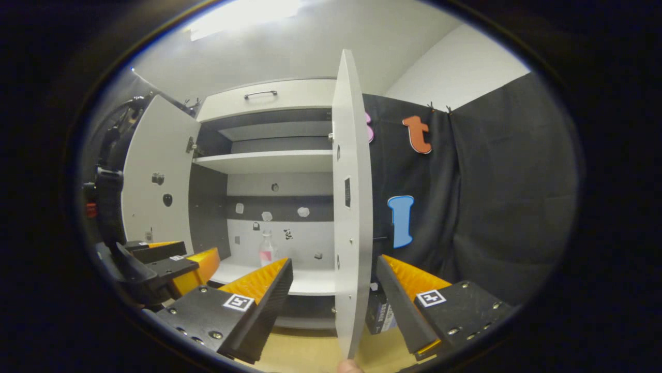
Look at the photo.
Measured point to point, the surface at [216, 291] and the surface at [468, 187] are 102.4 cm apart.
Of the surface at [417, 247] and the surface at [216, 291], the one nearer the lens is the surface at [216, 291].
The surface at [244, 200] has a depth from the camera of 64.7 cm.
